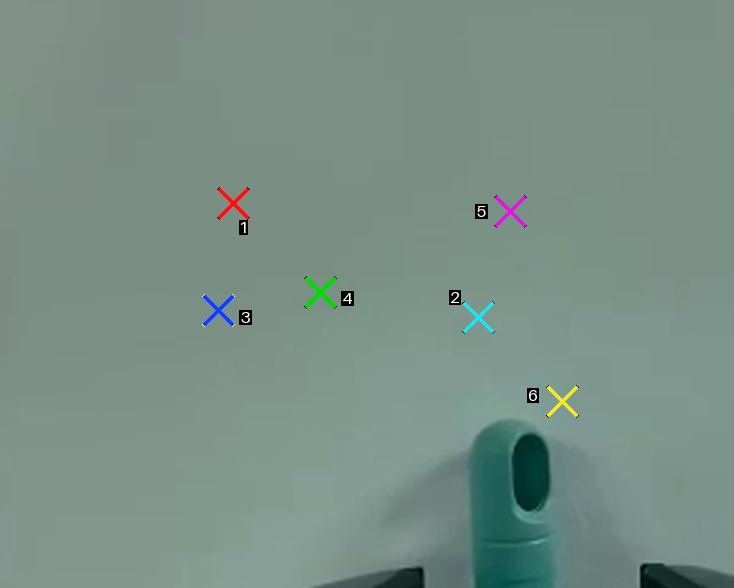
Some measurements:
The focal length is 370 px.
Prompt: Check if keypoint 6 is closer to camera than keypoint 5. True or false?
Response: true

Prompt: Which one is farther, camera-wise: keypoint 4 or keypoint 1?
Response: keypoint 1

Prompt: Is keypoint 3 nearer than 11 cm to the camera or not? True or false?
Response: false

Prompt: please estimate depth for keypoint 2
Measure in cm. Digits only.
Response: 11.3

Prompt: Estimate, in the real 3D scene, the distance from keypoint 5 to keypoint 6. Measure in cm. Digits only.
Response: 6.5

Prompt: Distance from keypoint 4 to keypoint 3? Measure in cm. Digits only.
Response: 4.0

